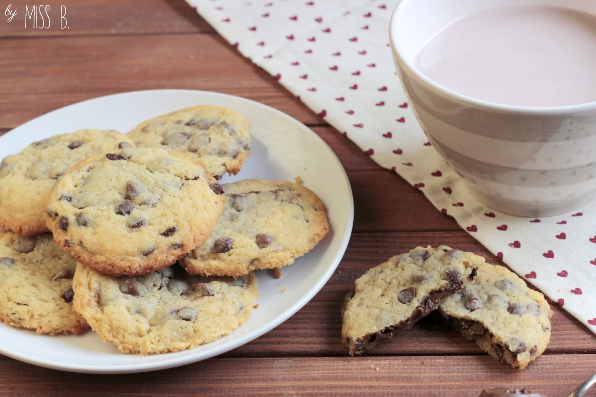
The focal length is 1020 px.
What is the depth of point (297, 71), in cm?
58.4
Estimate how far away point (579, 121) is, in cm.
41.1
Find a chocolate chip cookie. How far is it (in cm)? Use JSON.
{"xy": [162, 307], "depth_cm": 42.4}
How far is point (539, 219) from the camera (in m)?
0.48
